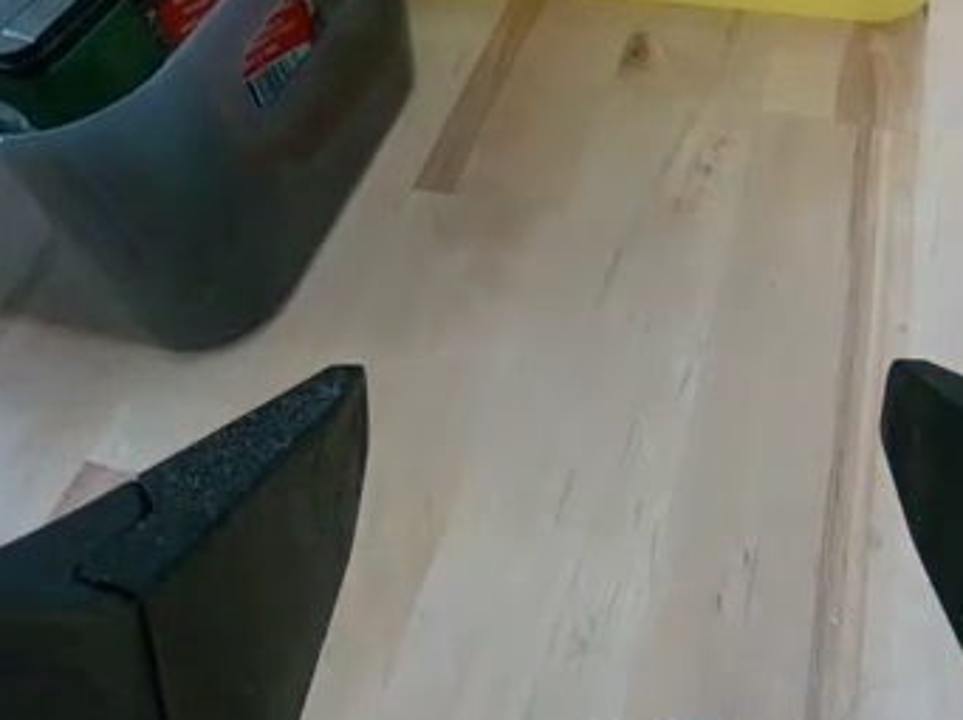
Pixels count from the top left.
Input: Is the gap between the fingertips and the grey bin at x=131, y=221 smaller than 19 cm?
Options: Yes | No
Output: Yes
